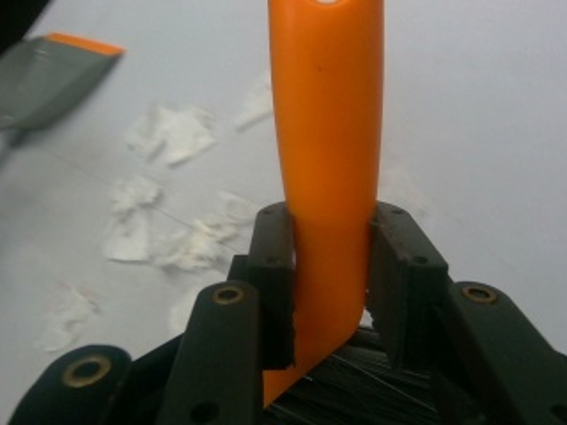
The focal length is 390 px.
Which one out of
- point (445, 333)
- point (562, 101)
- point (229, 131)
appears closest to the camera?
point (445, 333)

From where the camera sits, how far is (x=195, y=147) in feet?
1.046

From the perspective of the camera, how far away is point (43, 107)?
0.437 metres

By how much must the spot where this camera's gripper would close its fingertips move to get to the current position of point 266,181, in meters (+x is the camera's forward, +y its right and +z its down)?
(0.164, -0.024, -0.028)

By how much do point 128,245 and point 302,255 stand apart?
0.818 ft

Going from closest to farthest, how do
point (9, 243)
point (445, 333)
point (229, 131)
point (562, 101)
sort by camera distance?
point (445, 333) → point (562, 101) → point (229, 131) → point (9, 243)

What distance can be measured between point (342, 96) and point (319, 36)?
0.012 m

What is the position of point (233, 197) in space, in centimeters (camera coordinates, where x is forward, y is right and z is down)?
(28.2, -3.6, -1.1)

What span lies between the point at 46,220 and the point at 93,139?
0.299ft

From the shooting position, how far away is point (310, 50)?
3.00 inches

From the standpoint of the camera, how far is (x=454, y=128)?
0.230 m

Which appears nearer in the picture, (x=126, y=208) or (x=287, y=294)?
(x=287, y=294)

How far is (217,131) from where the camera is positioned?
1.039 feet

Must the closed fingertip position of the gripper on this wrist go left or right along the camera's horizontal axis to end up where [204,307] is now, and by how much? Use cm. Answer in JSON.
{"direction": "left", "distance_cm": 2.6}

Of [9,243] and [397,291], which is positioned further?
[9,243]

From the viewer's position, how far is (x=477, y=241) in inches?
7.92

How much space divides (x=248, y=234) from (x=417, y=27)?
18.9 cm

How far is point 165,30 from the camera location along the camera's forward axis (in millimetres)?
412

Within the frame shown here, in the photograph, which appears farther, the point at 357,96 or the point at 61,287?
the point at 61,287

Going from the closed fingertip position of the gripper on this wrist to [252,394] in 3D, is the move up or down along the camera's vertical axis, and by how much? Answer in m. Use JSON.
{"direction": "down", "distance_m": 0.017}

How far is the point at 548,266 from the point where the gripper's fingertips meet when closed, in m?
0.139

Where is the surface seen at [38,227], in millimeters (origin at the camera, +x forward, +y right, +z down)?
(376, -236, 15)

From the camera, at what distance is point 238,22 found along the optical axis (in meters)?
0.362

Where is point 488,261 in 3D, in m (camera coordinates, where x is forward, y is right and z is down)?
(0.196, 0.106, 0.025)

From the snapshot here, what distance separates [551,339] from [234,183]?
213 millimetres

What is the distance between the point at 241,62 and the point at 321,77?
0.282m

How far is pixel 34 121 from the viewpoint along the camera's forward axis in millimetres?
442
